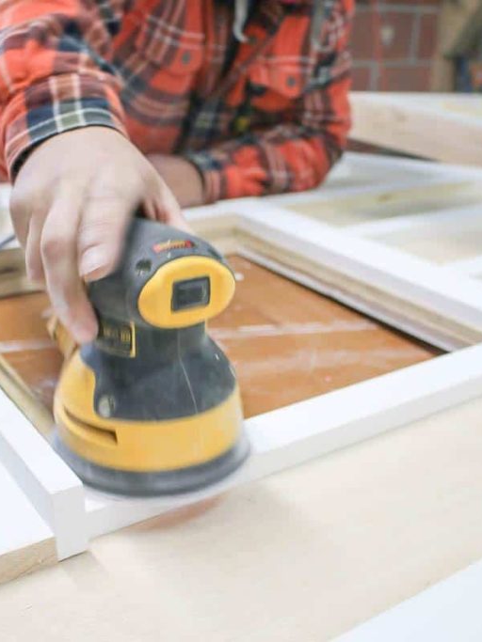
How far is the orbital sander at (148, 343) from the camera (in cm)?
49.6
